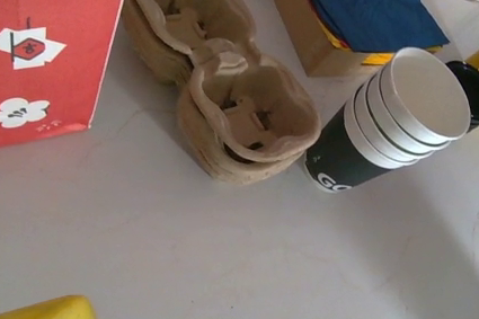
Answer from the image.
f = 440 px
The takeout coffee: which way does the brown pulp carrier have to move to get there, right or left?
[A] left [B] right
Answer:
[B] right
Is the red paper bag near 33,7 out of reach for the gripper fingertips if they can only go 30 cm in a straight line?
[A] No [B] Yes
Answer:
[A] No
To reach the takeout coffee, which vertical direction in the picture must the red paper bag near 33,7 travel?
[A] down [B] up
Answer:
[A] down
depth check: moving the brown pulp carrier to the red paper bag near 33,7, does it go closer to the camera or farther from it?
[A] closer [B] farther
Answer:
[A] closer
